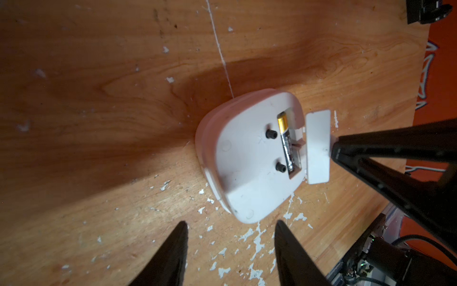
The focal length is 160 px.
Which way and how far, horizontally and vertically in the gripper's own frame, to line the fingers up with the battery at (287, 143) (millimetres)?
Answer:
right 46, up 25
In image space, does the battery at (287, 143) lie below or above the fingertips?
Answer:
above
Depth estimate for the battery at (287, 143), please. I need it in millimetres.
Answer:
133
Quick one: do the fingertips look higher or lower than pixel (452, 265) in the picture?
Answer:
higher
